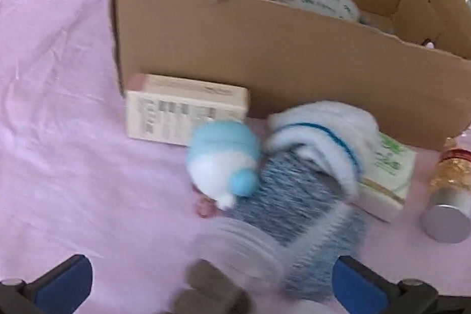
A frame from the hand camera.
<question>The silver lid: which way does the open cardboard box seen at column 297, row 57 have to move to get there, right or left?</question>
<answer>right</answer>
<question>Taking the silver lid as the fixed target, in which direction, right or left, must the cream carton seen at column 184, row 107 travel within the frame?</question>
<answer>right</answer>
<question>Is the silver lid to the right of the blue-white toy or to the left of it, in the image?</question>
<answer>right</answer>
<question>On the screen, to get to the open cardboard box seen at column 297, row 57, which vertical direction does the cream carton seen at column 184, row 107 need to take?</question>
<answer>up</answer>
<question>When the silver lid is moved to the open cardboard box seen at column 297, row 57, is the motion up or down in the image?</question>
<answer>up</answer>
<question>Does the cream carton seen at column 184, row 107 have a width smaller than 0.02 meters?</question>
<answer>no</answer>
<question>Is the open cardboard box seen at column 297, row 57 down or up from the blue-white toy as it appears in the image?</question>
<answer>up</answer>
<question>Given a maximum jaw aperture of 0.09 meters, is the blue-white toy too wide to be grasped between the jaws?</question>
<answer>no</answer>
